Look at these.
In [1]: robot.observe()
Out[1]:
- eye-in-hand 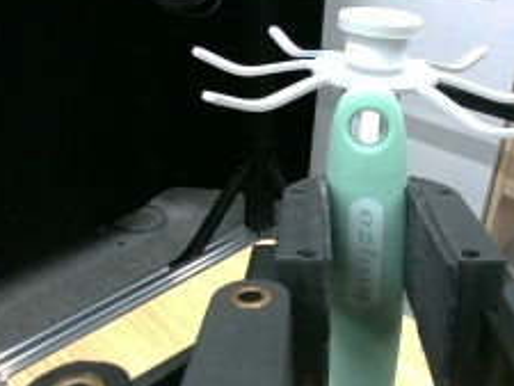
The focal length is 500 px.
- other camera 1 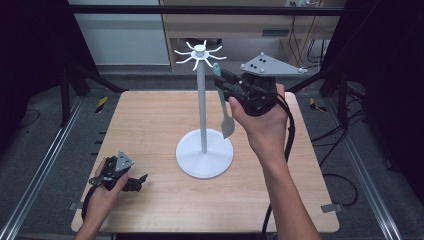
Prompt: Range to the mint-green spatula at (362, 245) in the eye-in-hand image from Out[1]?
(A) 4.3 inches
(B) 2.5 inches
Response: A

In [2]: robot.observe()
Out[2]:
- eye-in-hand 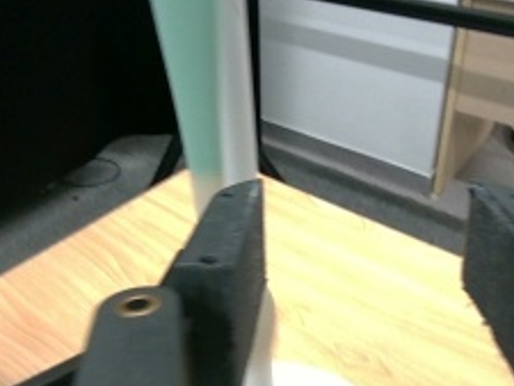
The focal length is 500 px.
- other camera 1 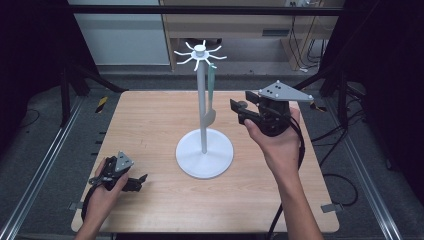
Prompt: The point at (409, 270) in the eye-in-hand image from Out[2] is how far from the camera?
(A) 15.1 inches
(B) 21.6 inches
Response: B

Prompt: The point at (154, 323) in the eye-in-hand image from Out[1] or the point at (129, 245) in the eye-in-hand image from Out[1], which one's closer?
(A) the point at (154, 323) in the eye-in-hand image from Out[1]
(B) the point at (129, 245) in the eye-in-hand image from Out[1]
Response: A

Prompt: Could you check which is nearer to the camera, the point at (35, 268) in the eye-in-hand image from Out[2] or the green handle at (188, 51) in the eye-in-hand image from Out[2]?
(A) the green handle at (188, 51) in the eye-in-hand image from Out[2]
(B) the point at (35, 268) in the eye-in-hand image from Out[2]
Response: A

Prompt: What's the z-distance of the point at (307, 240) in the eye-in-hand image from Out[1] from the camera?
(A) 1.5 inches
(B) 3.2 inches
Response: B

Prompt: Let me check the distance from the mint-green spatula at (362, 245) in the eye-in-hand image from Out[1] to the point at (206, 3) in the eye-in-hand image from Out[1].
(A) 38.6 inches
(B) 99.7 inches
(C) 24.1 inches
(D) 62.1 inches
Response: D

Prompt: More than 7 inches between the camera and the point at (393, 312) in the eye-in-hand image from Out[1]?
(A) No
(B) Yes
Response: A

